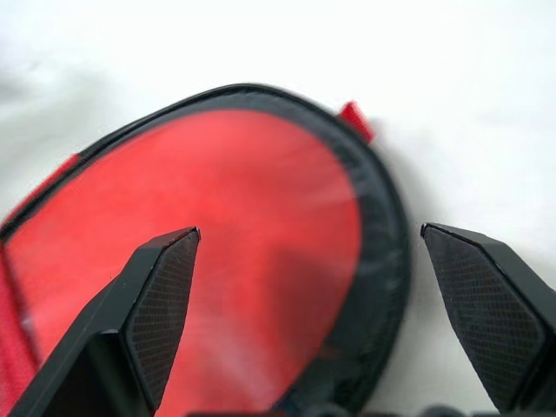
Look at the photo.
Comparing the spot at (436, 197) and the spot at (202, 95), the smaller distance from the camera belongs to the spot at (436, 197).
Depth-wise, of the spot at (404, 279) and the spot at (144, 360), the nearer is the spot at (144, 360).
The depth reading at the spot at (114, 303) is 6.3 cm.
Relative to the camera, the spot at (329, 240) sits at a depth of 13.0 cm.
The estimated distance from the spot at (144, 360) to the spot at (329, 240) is 8.2 cm.
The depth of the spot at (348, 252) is 12.7 cm.
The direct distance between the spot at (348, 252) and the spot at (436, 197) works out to 5.2 cm.
